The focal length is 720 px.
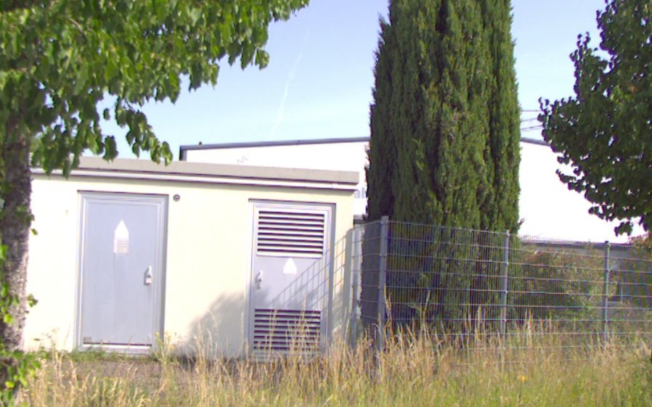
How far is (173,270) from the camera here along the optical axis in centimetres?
1001

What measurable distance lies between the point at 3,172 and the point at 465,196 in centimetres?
851

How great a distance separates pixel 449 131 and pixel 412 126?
0.61 m

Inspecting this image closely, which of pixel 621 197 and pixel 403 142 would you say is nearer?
pixel 621 197

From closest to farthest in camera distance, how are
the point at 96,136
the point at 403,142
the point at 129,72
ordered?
the point at 129,72, the point at 96,136, the point at 403,142

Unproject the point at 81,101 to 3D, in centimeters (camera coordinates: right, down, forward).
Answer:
(-107, -43, 309)

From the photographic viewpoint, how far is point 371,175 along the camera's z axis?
12.5 metres

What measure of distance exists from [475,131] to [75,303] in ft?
20.7

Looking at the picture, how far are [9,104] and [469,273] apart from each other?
9046mm

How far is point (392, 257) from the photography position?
1133 centimetres

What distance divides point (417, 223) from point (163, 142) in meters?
7.22

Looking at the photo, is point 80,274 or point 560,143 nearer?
point 560,143

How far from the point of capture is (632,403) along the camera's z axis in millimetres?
6670

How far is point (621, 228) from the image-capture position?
30.4ft

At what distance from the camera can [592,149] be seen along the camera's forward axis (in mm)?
8562

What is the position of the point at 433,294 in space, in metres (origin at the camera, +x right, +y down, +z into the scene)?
(1.55, 1.31, 10.80)

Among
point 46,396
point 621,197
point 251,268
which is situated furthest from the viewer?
point 251,268

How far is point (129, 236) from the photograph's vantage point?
9.96 m

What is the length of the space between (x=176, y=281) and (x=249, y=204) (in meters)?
1.49

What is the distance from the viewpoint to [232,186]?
10296mm

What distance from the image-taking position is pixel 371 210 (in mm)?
12519

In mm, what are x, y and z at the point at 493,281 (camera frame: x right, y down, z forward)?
(2588, 1206, 11661)

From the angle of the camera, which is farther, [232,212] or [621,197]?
[232,212]
